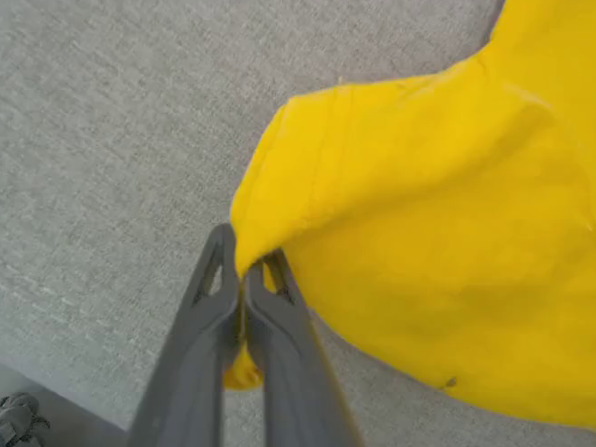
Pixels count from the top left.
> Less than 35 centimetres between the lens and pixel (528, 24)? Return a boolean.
true
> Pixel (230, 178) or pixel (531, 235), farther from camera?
pixel (531, 235)
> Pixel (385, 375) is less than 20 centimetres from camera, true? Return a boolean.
true
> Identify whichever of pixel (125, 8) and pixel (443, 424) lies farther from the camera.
pixel (443, 424)
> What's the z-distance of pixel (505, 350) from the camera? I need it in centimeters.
17.2
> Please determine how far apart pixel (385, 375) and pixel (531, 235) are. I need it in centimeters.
7.5
